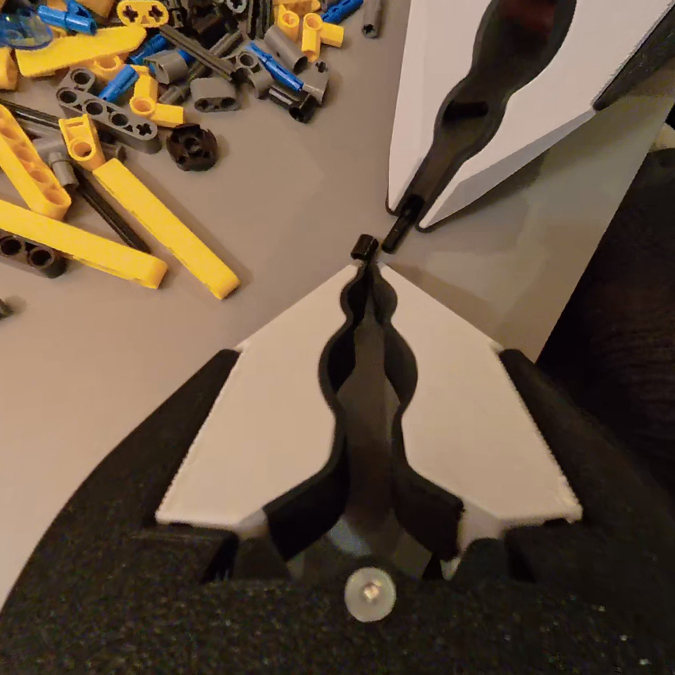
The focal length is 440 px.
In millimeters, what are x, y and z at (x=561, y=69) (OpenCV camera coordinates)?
(66, -78, 119)

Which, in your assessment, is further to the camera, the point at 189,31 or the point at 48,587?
the point at 189,31

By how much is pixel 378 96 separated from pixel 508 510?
161 millimetres

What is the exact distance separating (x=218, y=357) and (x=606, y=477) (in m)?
0.08

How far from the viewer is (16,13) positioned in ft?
0.46

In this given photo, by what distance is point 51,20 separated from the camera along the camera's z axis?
0.14 meters

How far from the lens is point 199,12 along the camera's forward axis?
0.16 m

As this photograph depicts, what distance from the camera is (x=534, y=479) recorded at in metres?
0.07

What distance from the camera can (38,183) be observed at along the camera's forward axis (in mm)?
132

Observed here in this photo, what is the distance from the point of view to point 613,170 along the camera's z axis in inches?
7.26

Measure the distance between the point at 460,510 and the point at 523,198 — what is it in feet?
0.48

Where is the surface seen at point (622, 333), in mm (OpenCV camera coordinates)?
(109, -2, 160)

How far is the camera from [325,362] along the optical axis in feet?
0.31

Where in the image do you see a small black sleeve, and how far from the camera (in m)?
(364, 246), 0.153 m

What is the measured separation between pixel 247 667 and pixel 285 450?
0.102 ft

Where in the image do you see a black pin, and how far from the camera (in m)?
(401, 230), 0.155 m

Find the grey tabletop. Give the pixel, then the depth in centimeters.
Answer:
(17, 412), 13.0 centimeters

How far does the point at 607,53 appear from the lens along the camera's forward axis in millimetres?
115

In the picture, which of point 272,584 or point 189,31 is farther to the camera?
point 189,31
